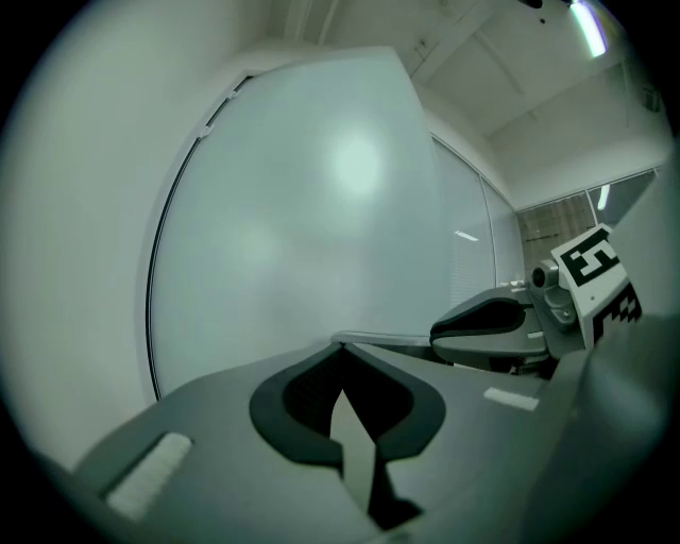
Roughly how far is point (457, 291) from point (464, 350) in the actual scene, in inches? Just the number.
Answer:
35.6
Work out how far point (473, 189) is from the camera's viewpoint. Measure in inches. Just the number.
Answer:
40.7
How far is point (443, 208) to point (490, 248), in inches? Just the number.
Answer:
25.7
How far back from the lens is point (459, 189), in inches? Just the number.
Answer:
37.0
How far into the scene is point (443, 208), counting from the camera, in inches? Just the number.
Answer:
32.8
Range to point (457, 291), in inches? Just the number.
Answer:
31.7
